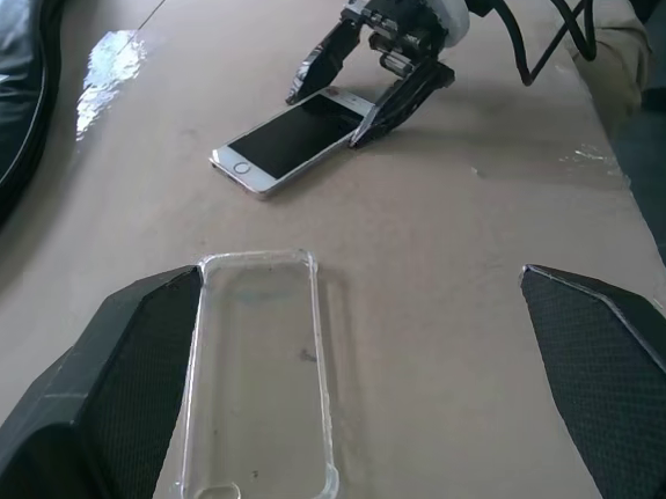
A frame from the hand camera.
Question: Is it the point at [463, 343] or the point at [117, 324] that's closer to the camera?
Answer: The point at [117, 324]

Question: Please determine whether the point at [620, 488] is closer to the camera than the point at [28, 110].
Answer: Yes

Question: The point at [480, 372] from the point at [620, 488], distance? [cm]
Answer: 12.9 cm

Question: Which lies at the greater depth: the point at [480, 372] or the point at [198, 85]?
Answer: The point at [198, 85]

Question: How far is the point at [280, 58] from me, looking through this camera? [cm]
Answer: 36.2 cm

